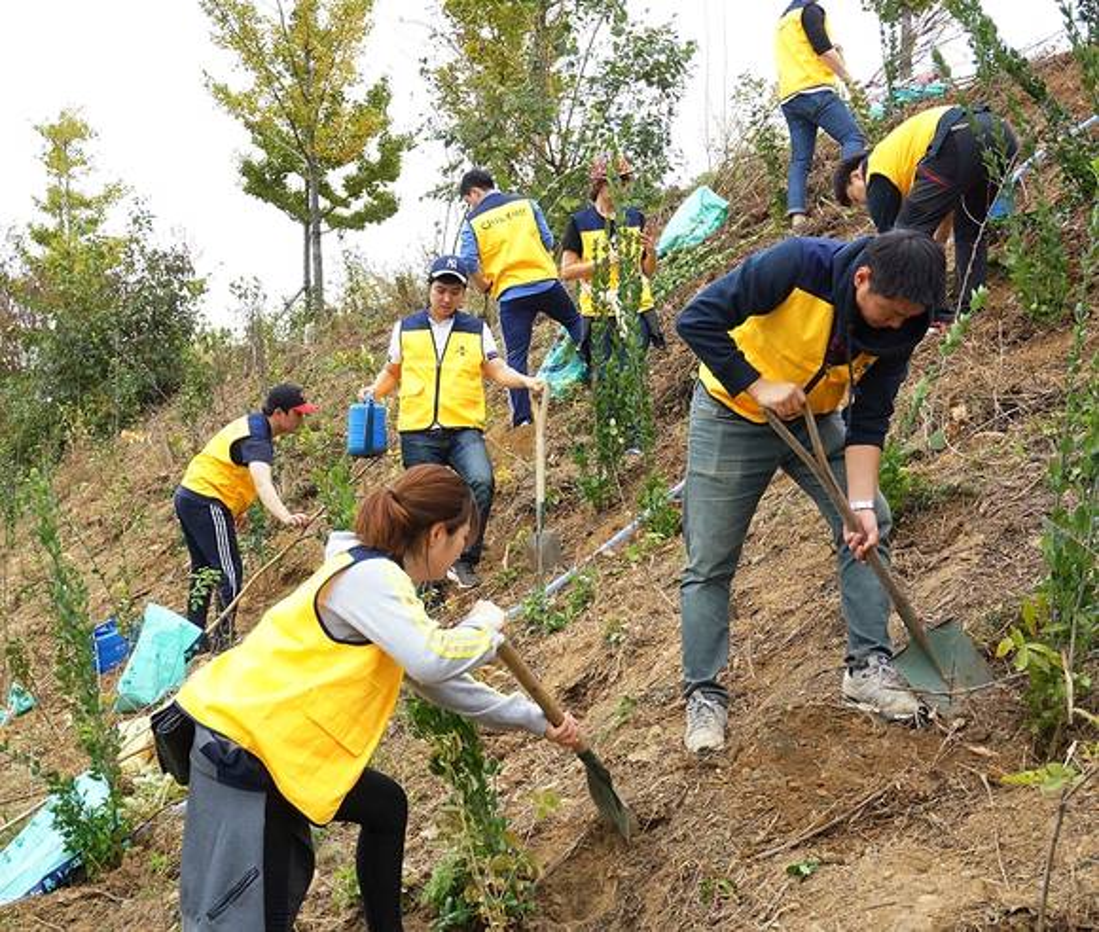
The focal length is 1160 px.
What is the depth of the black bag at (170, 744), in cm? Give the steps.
Endpoints: (170, 702), (186, 785)
Actual size ≈ 20.9 cm
Size in the image = √((186 - 170)² + (785 - 702)²) = 85 px
Depth = focal length × actual size / size in the image = 1160 × 20.9 / 85 = 285.2 cm
